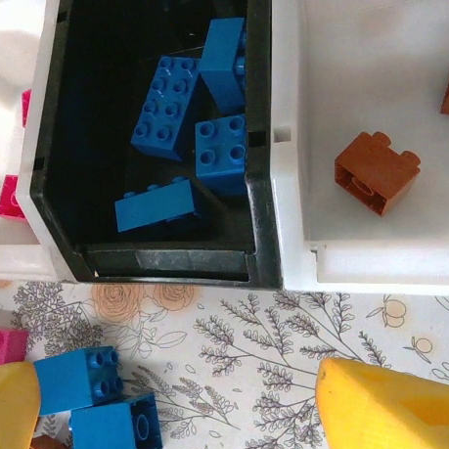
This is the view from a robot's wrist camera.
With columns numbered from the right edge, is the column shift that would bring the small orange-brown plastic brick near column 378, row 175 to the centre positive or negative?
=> Positive
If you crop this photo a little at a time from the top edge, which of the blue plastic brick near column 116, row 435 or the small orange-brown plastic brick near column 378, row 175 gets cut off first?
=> The small orange-brown plastic brick
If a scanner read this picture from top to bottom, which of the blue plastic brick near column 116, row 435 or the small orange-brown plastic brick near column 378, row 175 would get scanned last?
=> The blue plastic brick
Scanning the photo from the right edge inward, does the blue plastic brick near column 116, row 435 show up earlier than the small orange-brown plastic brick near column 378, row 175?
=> No
